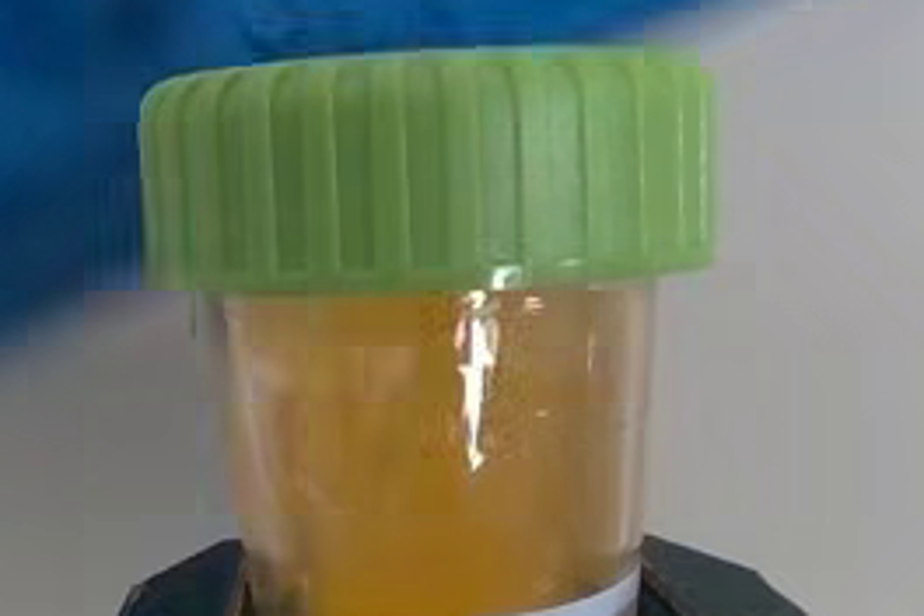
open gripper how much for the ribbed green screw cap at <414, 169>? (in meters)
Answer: 0.012 meters
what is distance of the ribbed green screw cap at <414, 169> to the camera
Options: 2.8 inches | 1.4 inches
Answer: 2.8 inches
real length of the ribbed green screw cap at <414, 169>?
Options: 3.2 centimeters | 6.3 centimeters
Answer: 3.2 centimeters
